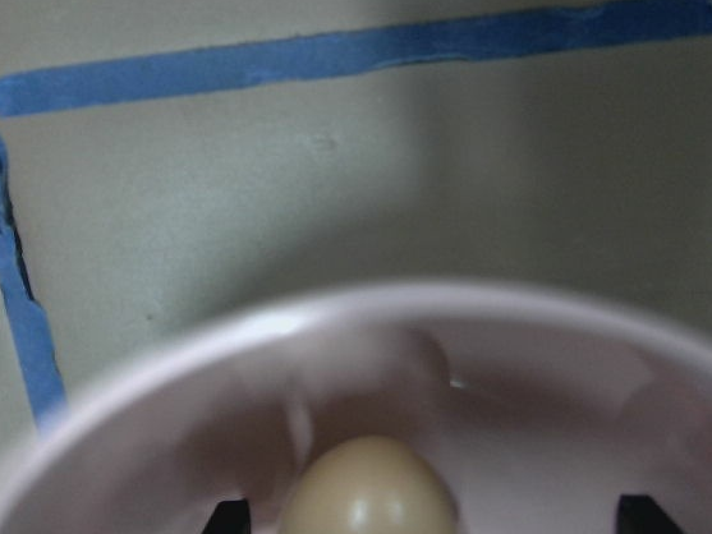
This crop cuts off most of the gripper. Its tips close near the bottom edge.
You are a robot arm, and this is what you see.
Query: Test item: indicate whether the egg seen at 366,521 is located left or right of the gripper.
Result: left
